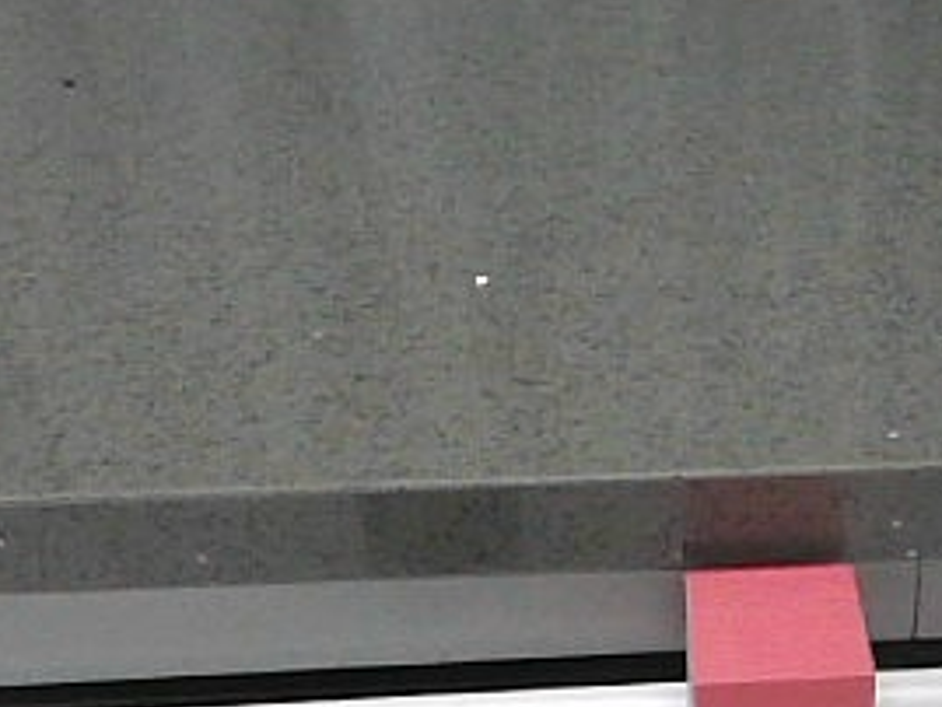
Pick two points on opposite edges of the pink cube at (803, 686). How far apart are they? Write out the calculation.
True size ~ 5.7 cm
Opposite edges: (694, 692), (873, 683)
Size in pixels = sqrt((873 - 694)**2 + (692 - 683)**2) = 179 px
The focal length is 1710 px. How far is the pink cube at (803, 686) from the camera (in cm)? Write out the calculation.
Depth = focal length * true size / size in pixels = 1710 * 5.7 / 179 = 54.5 cm
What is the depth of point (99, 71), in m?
0.914
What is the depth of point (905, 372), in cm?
63.6
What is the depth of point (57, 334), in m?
0.676
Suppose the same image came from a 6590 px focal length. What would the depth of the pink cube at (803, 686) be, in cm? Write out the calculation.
Depth = focal length * true size / size in pixels = 6590 * 5.7 / 179 = 209.8 cm
